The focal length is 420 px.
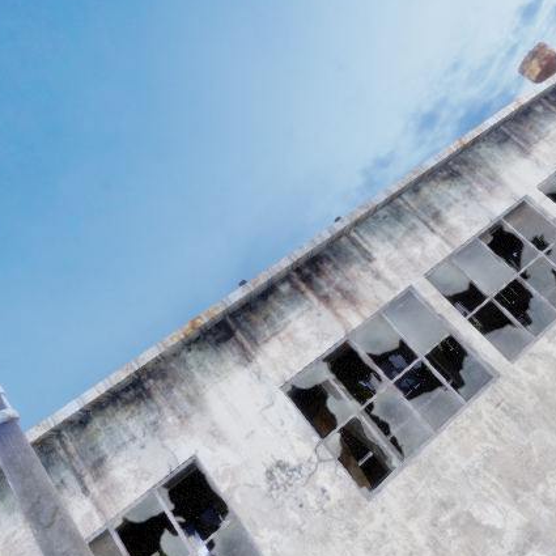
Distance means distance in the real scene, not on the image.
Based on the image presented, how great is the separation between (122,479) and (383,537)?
4.79m

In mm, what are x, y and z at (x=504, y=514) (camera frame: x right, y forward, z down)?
(4101, 7211, 4301)

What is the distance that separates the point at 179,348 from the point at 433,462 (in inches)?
213

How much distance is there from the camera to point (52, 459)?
7.65 metres

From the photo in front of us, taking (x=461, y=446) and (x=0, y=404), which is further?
(x=461, y=446)

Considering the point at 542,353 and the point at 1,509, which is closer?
the point at 1,509

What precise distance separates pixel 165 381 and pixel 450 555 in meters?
6.08

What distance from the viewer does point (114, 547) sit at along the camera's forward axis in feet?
73.5

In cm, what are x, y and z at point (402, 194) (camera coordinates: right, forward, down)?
(307, 1032, -203)

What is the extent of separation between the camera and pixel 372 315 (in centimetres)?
906

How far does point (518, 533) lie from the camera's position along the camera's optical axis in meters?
7.08

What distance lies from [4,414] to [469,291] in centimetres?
3021

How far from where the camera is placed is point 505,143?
11.1m

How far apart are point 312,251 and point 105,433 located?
18.0 ft

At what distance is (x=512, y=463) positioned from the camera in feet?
24.9

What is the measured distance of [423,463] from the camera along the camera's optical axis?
299 inches

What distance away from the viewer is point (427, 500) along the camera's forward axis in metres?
7.32

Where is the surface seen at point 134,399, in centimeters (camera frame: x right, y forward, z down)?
(-279, 813, 239)

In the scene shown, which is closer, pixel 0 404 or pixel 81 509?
pixel 0 404

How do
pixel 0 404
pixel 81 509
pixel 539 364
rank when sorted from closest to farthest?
pixel 0 404
pixel 81 509
pixel 539 364

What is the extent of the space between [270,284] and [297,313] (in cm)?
87

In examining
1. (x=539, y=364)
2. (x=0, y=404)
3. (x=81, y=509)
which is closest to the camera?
(x=0, y=404)

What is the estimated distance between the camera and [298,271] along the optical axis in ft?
30.8
